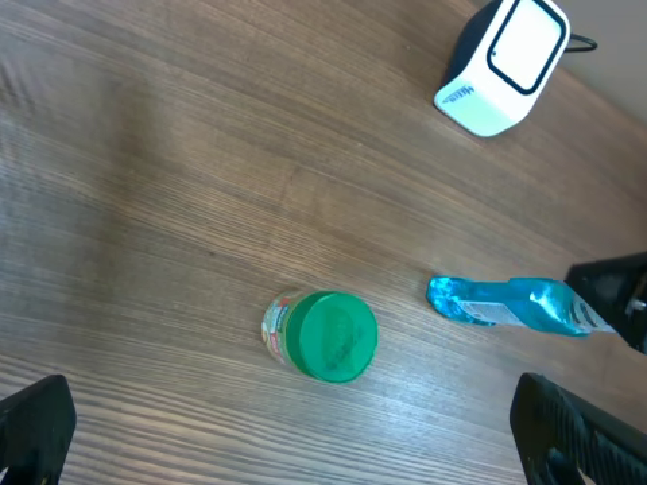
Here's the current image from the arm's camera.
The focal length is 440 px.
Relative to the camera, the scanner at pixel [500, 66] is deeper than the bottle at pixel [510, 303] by 8.3 centimetres.
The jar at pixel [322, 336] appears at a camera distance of 31.1 centimetres.
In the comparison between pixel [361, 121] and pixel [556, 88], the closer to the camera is pixel [361, 121].
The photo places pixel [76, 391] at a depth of 31.0 centimetres.
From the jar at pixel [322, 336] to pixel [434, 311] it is 19.1 centimetres.
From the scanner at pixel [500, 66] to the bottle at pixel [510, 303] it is 23.9 centimetres.
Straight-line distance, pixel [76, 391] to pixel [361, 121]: 34.7 centimetres.
